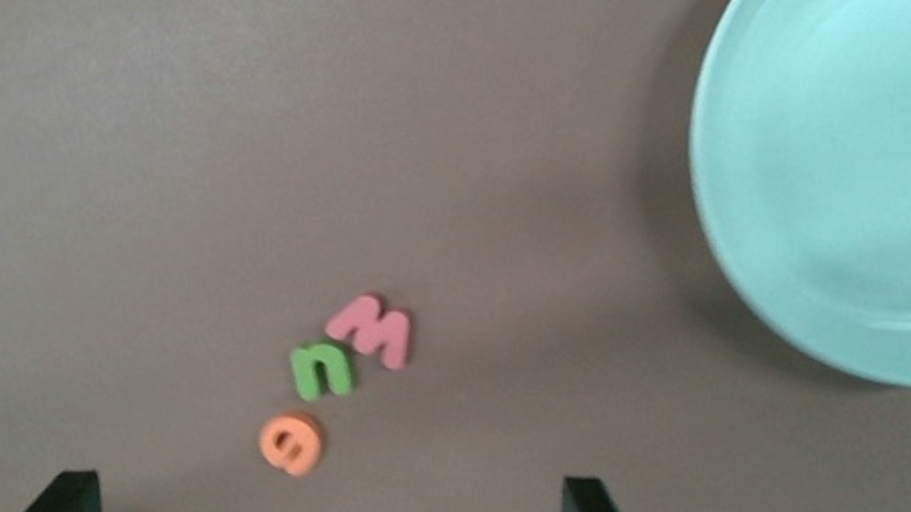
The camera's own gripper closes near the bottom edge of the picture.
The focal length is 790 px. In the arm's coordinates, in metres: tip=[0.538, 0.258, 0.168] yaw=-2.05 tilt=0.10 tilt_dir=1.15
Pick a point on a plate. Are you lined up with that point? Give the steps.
Plate: at (863, 114)
Spot straight below the gripper: (402, 298)
Error right in the image ≈ 0.184 m
Error up in the image ≈ 0.076 m
Image right, in the arm's axes = (cos(yaw), sin(yaw)) = (cos(-2.05), sin(-2.05)) = (-0.461, -0.887)
Image up, in the arm's axes = (-sin(yaw), cos(yaw)) = (0.887, -0.461)
Move = error right * image right + error up * image up = 0.184 * (-0.461, -0.887) + 0.076 * (0.887, -0.461) = (-0.017, -0.198) m
New position = tip + move = (0.538, 0.258) + (-0.017, -0.198) = (0.521, 0.060) m
Length of the move = sqrt((-0.017)^2 + (-0.198)^2) = 0.199 m
Lined up (within 0.02 m)? 0.199 >= 0.02, so no
